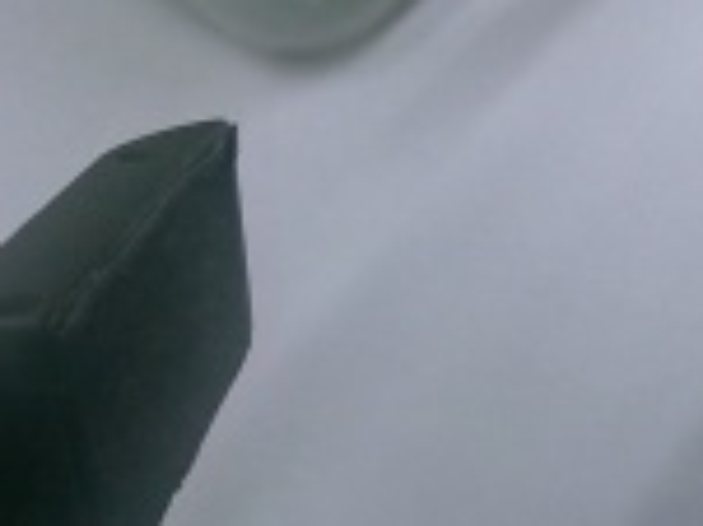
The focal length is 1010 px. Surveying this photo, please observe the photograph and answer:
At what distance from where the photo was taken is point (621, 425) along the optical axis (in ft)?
0.493

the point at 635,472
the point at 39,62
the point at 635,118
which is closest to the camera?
the point at 635,472

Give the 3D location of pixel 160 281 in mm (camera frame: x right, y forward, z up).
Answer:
(-15, 89, -1)

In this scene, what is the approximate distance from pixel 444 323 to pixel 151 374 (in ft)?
0.292

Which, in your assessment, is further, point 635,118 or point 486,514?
point 635,118

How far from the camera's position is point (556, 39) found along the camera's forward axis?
195 millimetres

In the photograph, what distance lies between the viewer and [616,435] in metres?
0.150

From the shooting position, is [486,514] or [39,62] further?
[39,62]

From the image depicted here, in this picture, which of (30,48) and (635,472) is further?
(30,48)

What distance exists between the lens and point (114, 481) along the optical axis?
8.1 cm

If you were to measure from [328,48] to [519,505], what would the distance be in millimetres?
107

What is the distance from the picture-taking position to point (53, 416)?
0.248 ft

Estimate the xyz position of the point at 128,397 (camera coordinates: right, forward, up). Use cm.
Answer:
(-1.7, 8.4, -1.0)

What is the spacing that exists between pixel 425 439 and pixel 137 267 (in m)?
0.085

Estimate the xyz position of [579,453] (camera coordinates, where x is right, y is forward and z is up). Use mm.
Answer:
(35, 150, -29)

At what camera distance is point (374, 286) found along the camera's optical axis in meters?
0.179

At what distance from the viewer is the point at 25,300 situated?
0.253 ft

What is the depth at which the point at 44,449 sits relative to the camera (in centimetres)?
7.7

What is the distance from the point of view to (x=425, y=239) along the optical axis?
180mm

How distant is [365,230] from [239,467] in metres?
0.047

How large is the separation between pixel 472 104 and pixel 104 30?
0.093 meters

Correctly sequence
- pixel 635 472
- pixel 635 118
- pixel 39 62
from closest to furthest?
pixel 635 472
pixel 635 118
pixel 39 62

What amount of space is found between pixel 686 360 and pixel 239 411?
0.074 metres
